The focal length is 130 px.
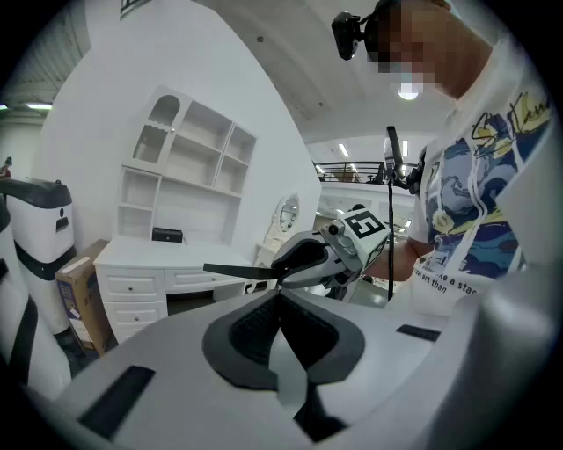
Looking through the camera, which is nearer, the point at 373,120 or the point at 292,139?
the point at 292,139

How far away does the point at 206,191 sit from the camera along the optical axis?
3.842 feet

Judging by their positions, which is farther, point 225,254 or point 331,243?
point 225,254

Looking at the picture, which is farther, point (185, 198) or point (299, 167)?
point (299, 167)

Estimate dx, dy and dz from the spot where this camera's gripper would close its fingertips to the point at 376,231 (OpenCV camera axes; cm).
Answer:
(14.0, -4.3, 7.2)

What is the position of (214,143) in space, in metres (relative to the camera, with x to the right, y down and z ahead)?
(-0.649, -0.784, 1.083)

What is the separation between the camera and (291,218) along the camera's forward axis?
208.8 cm

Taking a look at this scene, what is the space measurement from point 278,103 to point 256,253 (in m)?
2.076

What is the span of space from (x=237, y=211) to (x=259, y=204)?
363 mm

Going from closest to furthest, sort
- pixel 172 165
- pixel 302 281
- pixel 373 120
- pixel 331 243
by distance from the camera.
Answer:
pixel 302 281 < pixel 331 243 < pixel 172 165 < pixel 373 120

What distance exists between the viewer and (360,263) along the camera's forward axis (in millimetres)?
186

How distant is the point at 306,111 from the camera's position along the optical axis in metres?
3.689

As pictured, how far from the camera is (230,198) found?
1350 millimetres

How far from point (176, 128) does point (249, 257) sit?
1.470m

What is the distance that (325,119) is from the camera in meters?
3.652

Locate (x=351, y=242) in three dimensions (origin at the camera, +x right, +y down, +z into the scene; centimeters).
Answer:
(11.1, 2.8, 19.6)

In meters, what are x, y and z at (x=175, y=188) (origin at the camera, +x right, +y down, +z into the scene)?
(-0.924, -0.317, 0.956)

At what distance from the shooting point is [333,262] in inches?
7.49

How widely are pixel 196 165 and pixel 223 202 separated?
0.456m

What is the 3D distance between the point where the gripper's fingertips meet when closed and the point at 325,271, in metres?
0.089

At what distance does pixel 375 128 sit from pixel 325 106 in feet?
5.704

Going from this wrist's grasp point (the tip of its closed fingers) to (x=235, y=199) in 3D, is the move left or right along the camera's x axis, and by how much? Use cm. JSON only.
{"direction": "left", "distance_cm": 47.2}

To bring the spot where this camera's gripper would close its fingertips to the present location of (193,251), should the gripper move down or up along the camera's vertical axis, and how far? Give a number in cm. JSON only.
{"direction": "down", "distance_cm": 15.4}

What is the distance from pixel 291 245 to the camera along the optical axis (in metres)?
0.212

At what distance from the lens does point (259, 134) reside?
134.6 centimetres

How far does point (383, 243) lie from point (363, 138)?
525.9 centimetres

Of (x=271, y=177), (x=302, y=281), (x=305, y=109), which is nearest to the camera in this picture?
(x=302, y=281)
